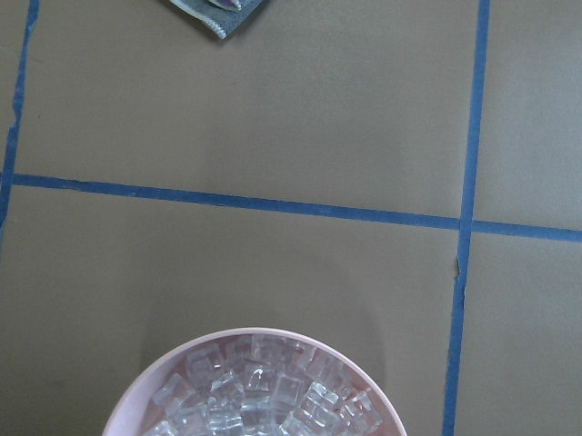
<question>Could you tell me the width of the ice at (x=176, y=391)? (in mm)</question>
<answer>24</answer>
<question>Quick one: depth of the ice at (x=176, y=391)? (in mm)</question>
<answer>307</answer>
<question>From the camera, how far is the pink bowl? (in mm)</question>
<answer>285</answer>
